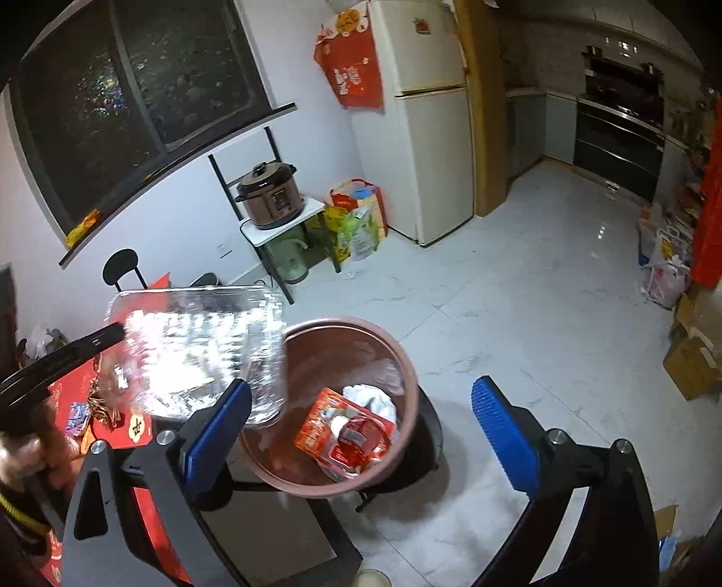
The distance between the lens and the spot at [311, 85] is 121.5 centimetres.
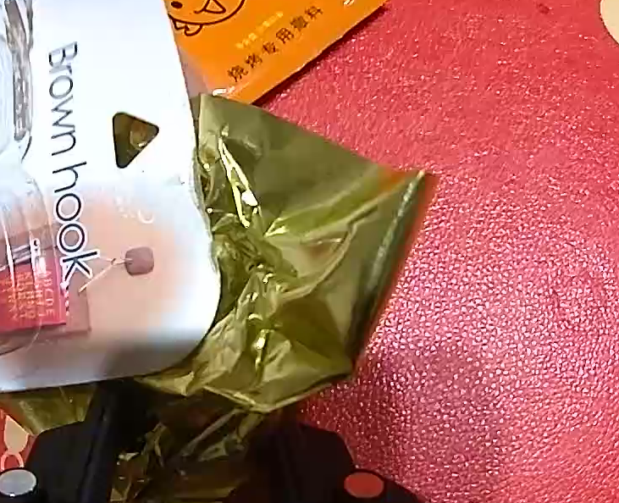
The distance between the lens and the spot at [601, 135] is 14.8 centimetres.
